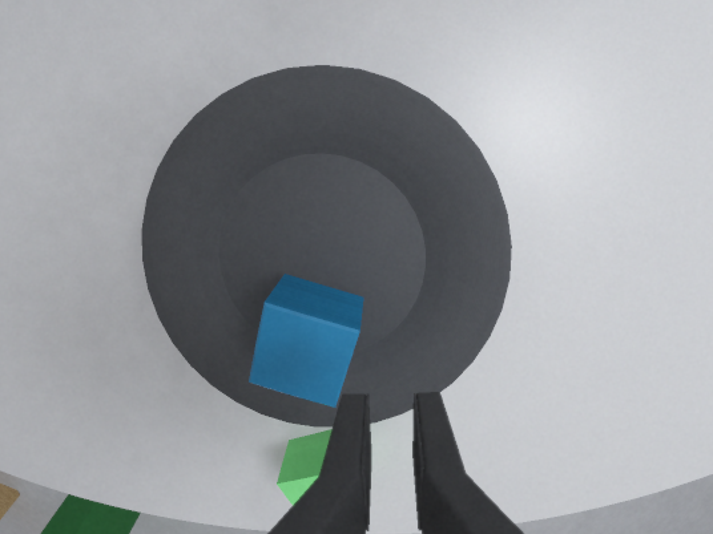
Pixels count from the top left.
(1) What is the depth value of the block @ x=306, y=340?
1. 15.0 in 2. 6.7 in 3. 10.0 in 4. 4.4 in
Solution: 2. 6.7 in
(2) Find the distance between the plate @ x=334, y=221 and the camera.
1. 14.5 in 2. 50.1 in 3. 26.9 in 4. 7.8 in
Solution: 4. 7.8 in
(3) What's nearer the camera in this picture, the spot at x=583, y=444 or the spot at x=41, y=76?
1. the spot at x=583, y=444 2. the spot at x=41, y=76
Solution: 2. the spot at x=41, y=76
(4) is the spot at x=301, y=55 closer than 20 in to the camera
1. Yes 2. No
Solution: 1. Yes
